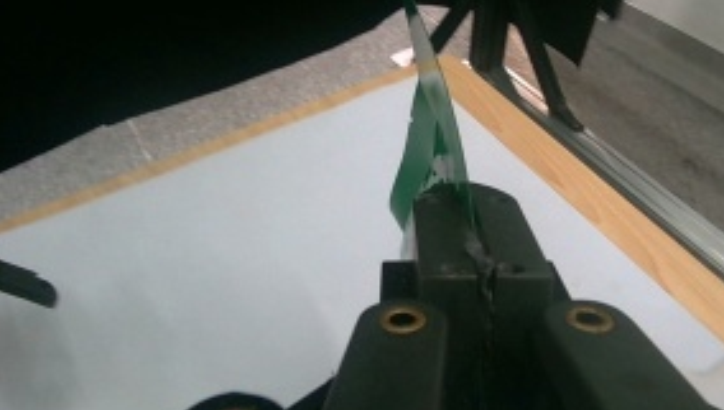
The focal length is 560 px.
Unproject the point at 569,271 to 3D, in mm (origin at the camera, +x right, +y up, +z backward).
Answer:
(166, -53, -430)

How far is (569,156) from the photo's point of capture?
1.748 ft

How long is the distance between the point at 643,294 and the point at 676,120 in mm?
1241

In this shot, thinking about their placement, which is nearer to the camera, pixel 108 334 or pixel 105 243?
pixel 108 334

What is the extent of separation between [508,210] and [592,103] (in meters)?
1.564

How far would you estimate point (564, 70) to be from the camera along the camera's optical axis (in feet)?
5.259

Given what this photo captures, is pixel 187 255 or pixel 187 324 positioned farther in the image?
pixel 187 255

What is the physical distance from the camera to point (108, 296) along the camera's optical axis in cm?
44.2

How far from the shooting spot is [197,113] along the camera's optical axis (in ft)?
5.226

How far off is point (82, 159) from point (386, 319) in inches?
63.44

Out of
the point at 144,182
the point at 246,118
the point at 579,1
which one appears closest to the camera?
the point at 144,182

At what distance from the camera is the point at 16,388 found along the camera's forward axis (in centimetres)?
40.0

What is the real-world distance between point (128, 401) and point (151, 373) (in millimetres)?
22

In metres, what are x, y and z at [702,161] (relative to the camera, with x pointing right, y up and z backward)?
(0.869, 0.110, -1.336)

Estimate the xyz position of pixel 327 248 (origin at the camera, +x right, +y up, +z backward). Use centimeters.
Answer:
(-2.7, -3.5, -45.9)

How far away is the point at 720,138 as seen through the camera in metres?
1.382

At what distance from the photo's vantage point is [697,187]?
1.286 metres

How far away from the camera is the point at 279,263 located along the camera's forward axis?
17.79 inches

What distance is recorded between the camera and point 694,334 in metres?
0.389

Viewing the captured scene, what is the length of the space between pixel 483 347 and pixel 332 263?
372mm

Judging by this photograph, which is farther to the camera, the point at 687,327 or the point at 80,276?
the point at 80,276

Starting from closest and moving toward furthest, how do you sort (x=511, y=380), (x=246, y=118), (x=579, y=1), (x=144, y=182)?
(x=511, y=380)
(x=144, y=182)
(x=579, y=1)
(x=246, y=118)

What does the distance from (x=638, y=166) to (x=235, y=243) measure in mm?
1196
